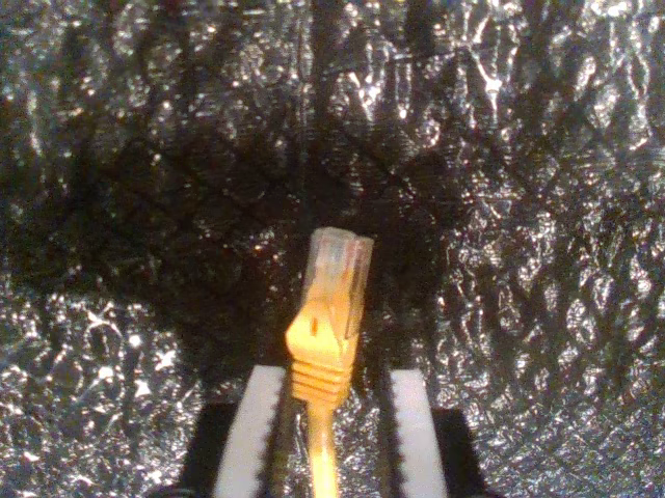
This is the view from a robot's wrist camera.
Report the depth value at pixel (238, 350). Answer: 0.14 metres
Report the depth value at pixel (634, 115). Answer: 0.13 metres
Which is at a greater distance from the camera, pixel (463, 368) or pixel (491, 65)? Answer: pixel (463, 368)
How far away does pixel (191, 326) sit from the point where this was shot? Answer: 0.14 metres
